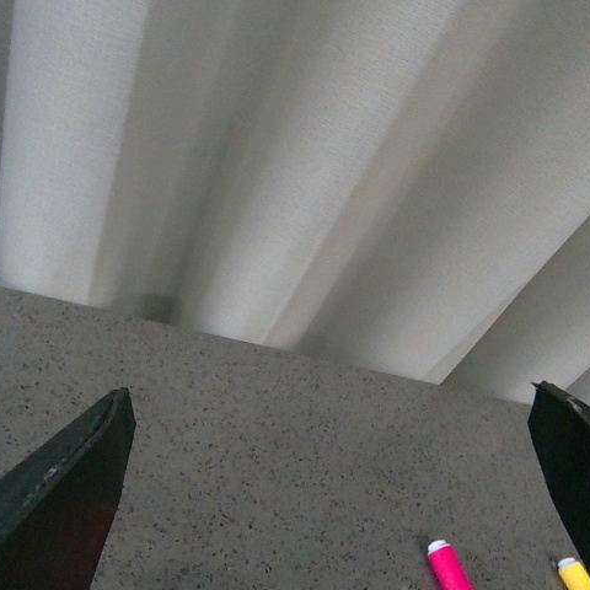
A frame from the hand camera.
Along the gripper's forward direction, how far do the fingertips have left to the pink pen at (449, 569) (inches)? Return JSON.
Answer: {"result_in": 3.8}
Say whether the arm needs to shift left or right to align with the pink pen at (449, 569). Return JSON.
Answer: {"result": "right"}
